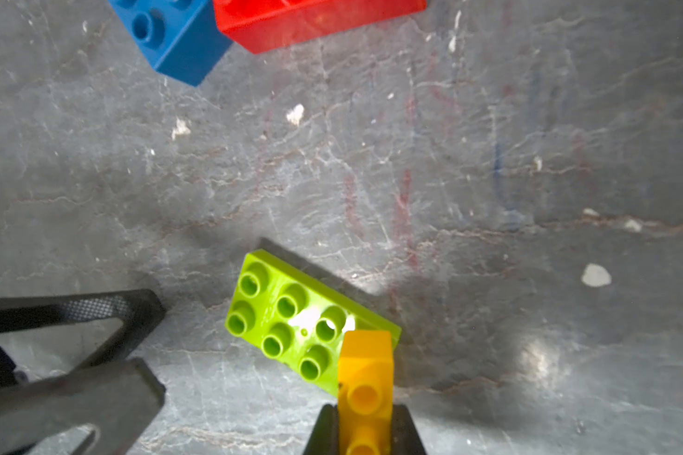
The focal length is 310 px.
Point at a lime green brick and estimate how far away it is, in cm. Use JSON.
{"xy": [291, 316], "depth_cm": 10.8}
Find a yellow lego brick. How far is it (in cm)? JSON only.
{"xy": [365, 366], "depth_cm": 8.5}
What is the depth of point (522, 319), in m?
0.101
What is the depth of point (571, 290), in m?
0.096
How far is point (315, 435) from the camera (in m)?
0.079
